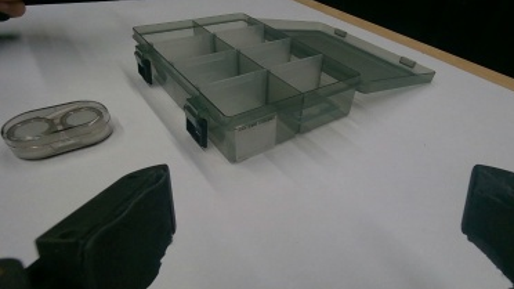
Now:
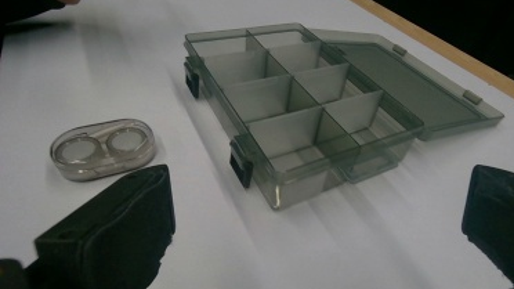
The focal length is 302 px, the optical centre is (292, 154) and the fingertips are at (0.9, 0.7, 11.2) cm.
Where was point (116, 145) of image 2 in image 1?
[70, 123]
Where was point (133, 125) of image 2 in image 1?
[87, 105]
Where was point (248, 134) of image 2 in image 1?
[199, 95]
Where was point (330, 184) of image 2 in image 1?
[283, 137]
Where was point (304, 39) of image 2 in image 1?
[249, 25]
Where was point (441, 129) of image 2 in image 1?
[378, 80]
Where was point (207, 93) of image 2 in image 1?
[161, 79]
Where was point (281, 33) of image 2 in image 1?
[227, 23]
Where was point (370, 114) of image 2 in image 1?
[316, 78]
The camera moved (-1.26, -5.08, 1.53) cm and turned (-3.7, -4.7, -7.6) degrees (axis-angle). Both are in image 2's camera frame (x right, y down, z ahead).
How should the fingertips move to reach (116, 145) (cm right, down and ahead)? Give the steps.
In image 1: (70, 123)
Lens distortion: small
Without the rotation = (70, 123) rotated by (3.7, 4.7, 7.6) degrees = (111, 79)
Shift in y = 79 - 145 = -66 px
Pixels from centre = 79 - 154 = -75 px
Depth = (focal length × move down - pixels from centre × move ahead) / shift = (302 × (-5.08) - (-75) × 1.53) / (-66) = (-1534.16 - (-114.75)) / (-66) = -1419.41 / (-66) = 21.5 cm
Right of the camera ≈ -12.7 cm
Down from the camera ≈ -0.6 cm
From the fingertips = (right, down, depth) - fingertips = (-12.7, -0.6, 21.5) - (0.9, 0.7, 11.2) = (-13.6, -1.3, 10.3) cm
Would the fingertips close on that exact spot? no
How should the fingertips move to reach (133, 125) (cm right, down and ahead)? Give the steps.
In image 1: (87, 105)
Lens distortion: small
Without the rotation = (87, 105) rotated by (3.7, 4.7, 7.6) degrees = (128, 63)
Shift in y = 63 - 125 = -62 px
Pixels from centre = 63 - 154 = -91 px
Depth = (focal length × move down - pixels from centre × move ahead) / shift = (302 × (-5.08) - (-91) × 1.53) / (-62) = (-1534.16 - (-139.23)) / (-62) = -1394.93 / (-62) = 22.5 cm
Right of the camera = (x - centre x) × depth / focal length = (133 - 292) × 22.5 / 302 = -11.8 cm
Down from the camera = (y - centre y) × depth / focal length = (125 - 154) × 22.5 / 302 = -2.2 cm
From the fingertips = (right, down, depth) - fingertips = (-11.8, -2.2, 22.5) - (0.9, 0.7, 11.2) = (-12.7, -2.9, 11.3) cm
Would the fingertips close on that exact spot? no
